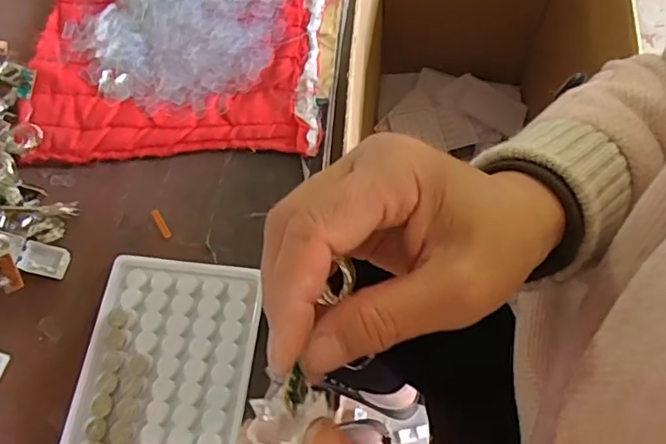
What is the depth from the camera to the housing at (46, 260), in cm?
35.1
